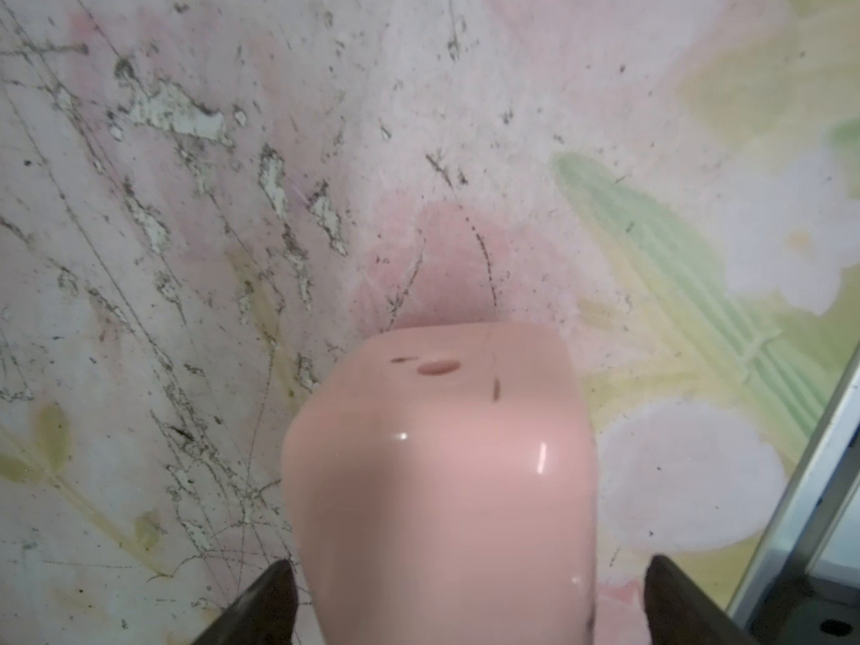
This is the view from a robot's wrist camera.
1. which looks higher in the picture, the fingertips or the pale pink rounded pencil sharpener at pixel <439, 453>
The pale pink rounded pencil sharpener at pixel <439, 453> is higher in the picture.
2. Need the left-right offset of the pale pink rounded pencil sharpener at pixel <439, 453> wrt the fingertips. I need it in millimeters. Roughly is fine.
From here, 5 millimetres to the left.
